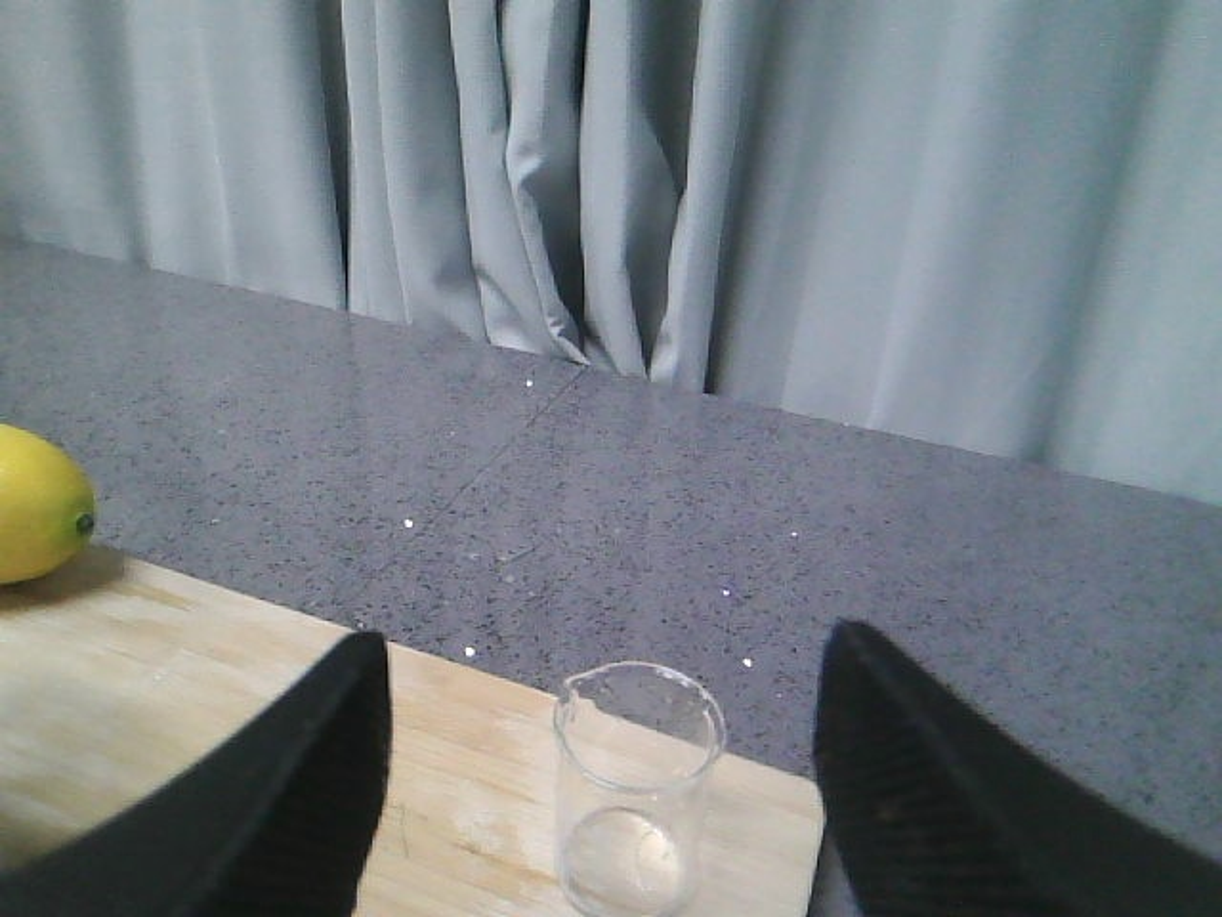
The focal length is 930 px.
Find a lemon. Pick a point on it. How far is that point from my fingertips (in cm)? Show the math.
Where the fingertips would meet: pixel (623, 692), depth ≈ 11.7 cm
Lemon: pixel (35, 499), depth ≈ 35.8 cm
Forward = object depth - fingertip depth = 35.8 - 11.7 = 24.1 cm
Right of the fingertips ≈ -22.2 cm
Down from the fingertips ≈ -0.9 cm
Distance = √(forward² + right² + down²) = √(24.1² + (-22.2)² + (-0.9)²) = 32.8 cm
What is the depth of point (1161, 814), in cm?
34.9
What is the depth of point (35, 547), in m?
0.360
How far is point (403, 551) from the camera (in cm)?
45.7
